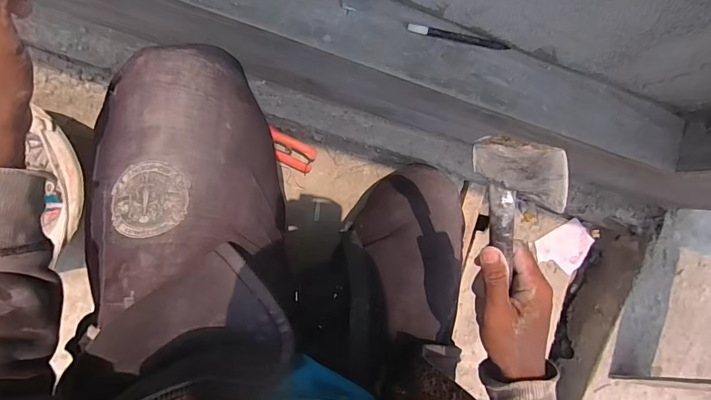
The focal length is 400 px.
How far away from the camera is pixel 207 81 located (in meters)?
0.372

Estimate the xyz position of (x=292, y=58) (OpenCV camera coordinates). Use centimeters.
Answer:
(-8.4, -18.8, 53.1)

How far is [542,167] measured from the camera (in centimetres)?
27.8

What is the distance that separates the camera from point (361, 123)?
0.666 m

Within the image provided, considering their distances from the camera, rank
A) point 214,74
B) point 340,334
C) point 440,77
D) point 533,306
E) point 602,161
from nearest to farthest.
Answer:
point 533,306 < point 214,74 < point 340,334 < point 440,77 < point 602,161

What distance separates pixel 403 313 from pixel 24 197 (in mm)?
378

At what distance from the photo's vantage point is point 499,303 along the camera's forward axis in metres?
0.340

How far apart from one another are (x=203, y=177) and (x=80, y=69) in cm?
42.3

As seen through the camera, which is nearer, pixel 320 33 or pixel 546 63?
pixel 320 33

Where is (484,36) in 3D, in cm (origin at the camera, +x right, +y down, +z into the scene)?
(15.7, -19.9, 48.8)

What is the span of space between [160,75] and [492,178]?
0.304m

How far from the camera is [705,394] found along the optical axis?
2.658ft

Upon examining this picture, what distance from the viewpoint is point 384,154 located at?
27.44 inches

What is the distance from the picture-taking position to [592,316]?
805 millimetres

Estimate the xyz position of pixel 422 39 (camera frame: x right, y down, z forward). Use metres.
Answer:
(0.081, -0.193, 0.482)

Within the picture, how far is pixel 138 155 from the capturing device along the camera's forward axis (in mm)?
351

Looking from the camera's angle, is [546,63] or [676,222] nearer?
[546,63]

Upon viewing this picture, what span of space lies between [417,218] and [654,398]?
26.51 inches

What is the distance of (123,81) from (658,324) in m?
0.958

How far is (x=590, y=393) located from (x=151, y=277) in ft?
2.665

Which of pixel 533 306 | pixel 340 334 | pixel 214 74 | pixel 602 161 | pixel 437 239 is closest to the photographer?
pixel 533 306

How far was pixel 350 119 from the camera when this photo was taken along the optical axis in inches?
26.06

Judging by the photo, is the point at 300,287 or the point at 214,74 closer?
the point at 214,74
